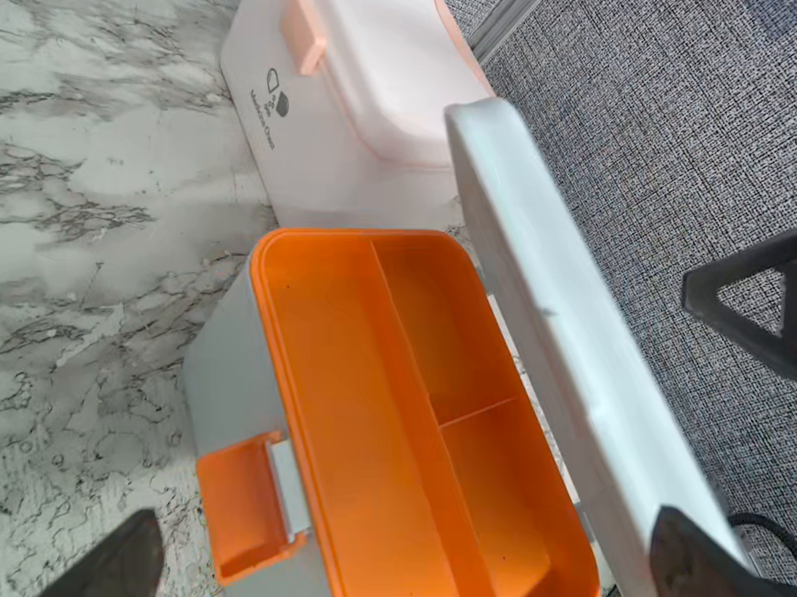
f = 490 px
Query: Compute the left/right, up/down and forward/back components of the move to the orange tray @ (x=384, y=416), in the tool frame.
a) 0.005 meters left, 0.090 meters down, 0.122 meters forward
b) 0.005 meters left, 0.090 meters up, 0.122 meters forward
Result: a)
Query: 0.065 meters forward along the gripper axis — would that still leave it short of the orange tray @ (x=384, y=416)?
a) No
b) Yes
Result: b)
